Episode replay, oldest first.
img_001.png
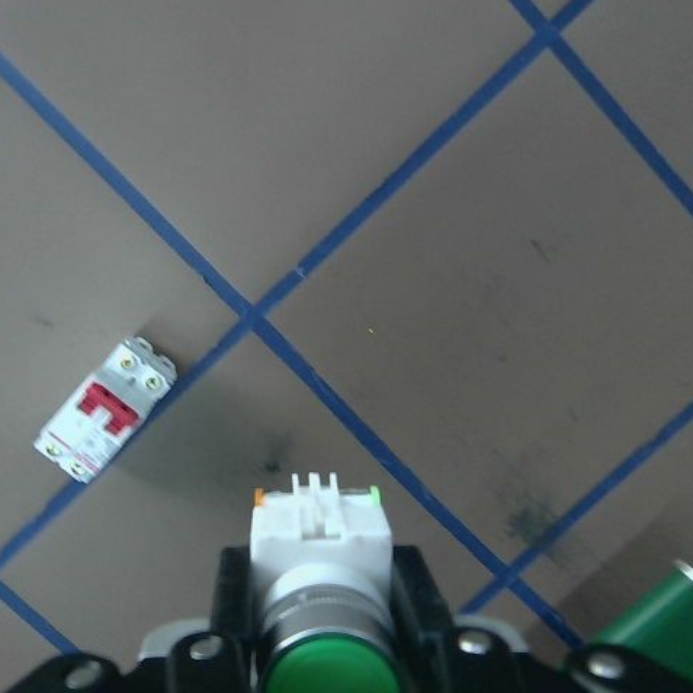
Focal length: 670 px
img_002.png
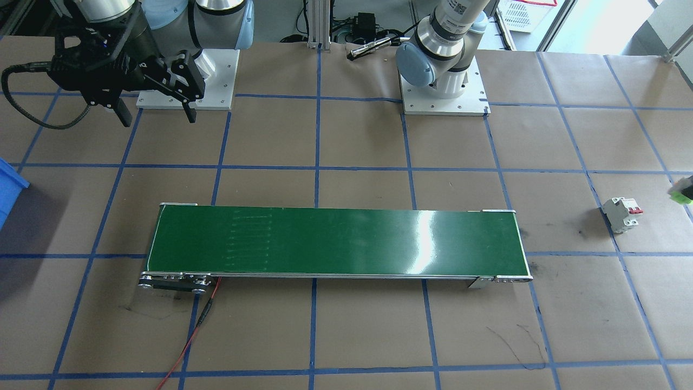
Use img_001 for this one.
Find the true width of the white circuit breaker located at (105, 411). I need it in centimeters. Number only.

3.9

